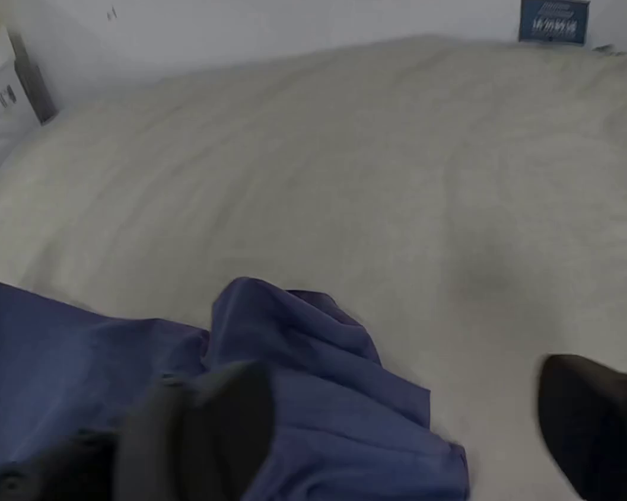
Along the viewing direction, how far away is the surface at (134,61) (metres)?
around 0.944 m
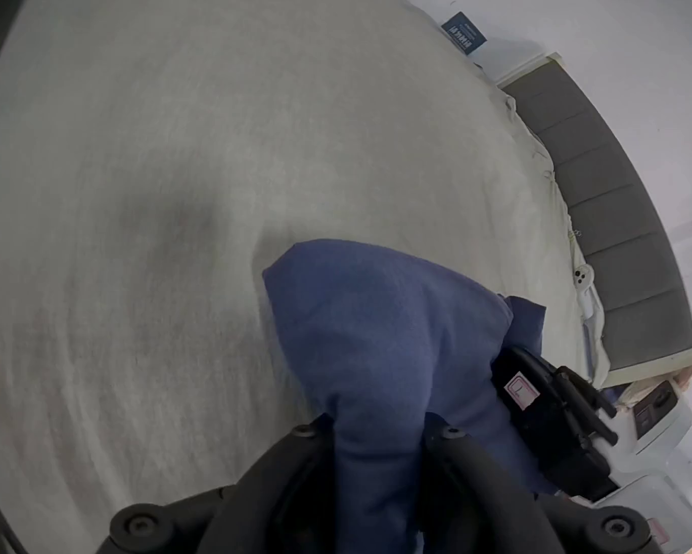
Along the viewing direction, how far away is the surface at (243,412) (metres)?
around 0.094 m
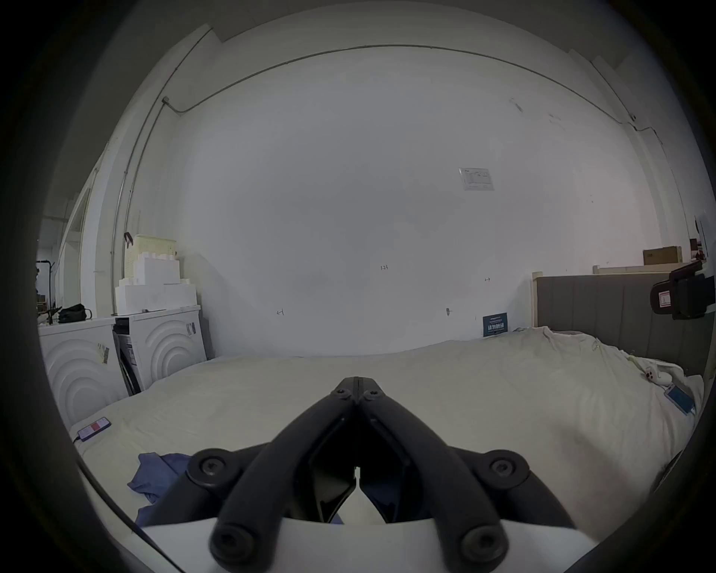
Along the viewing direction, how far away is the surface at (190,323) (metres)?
around 1.060 m
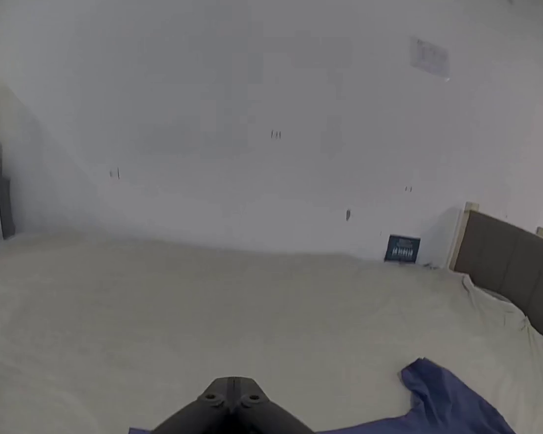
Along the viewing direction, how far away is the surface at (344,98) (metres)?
around 1.069 m
